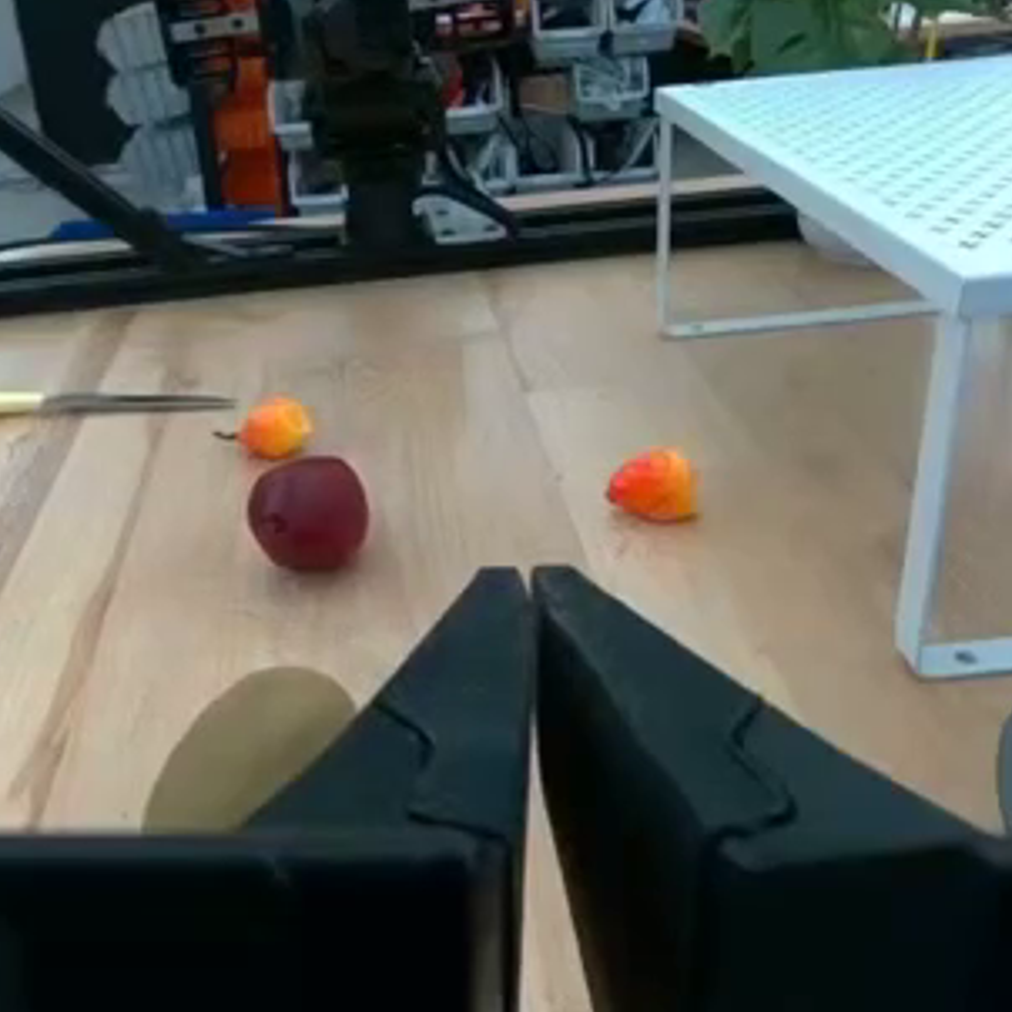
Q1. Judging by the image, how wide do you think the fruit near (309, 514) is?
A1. Roughly 1.8in

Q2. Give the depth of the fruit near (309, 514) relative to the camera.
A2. Roughly 16.2in

